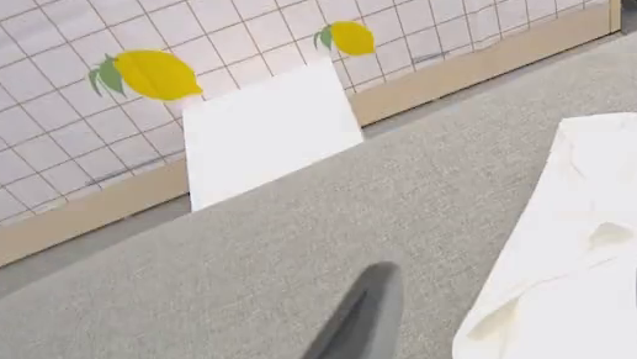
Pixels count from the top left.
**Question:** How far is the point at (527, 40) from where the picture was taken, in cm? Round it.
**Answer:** 99

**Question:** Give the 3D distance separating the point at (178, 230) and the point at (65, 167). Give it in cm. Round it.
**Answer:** 61

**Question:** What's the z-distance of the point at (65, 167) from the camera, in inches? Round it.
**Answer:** 40

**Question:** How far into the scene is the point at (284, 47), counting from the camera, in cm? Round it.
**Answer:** 94

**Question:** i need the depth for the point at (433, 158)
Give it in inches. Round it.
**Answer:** 16

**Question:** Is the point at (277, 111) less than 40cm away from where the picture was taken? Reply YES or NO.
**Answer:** NO

